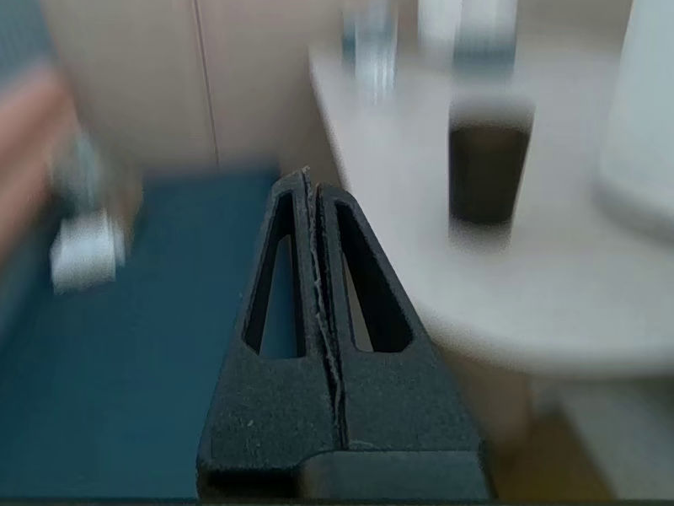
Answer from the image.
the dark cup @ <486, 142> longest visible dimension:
0.105m.
